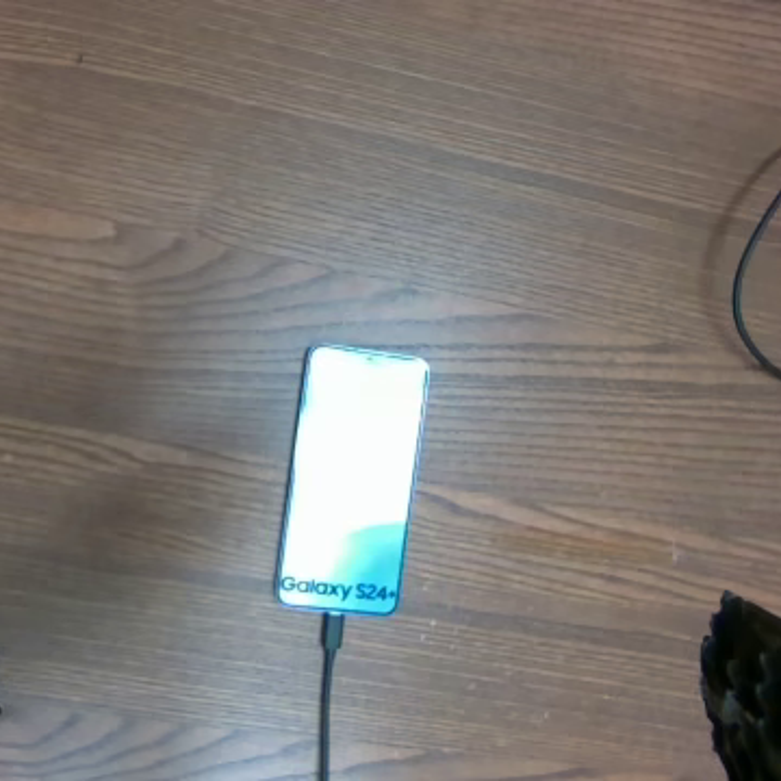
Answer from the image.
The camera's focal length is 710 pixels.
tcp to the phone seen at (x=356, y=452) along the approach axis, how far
About 0.296 m
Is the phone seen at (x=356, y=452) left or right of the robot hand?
Right
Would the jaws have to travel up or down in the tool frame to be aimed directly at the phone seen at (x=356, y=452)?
Down
